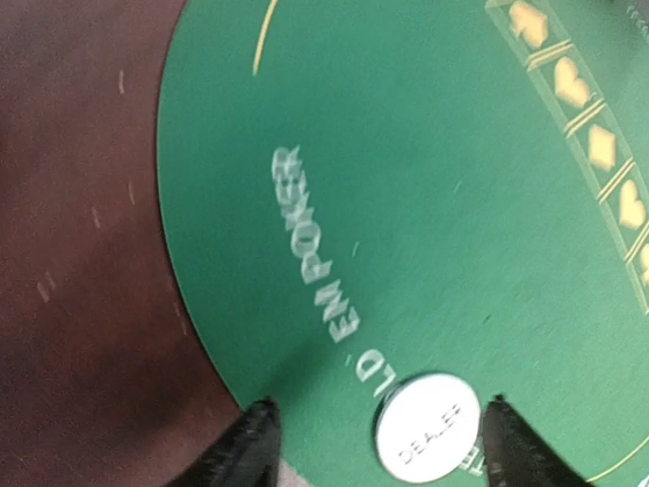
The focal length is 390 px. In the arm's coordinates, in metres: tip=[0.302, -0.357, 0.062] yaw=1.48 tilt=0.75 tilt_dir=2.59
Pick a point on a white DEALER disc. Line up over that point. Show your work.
White DEALER disc: pixel (430, 419)
Where the gripper would land: (337, 389)
Gap right in the image: about 0.038 m
Gap up in the image: about -0.016 m
Image right, in the arm's axes = (cos(yaw), sin(yaw)) = (cos(1.48), sin(1.48)) = (0.091, 0.996)
Image up, in the arm's axes = (-sin(yaw), cos(yaw)) = (-0.996, 0.091)
Move = gap right * image right + gap up * image up = 0.038 * (0.091, 0.996) + (-0.016) * (-0.996, 0.091) = (0.019, 0.036) m
Target = tip + move = (0.302, -0.357) + (0.019, 0.036) = (0.321, -0.321) m
Length of the move = sqrt(0.019^2 + 0.036^2) = 0.041 m
Lined up already (within 0.02 m)? 0.041 >= 0.02, so no
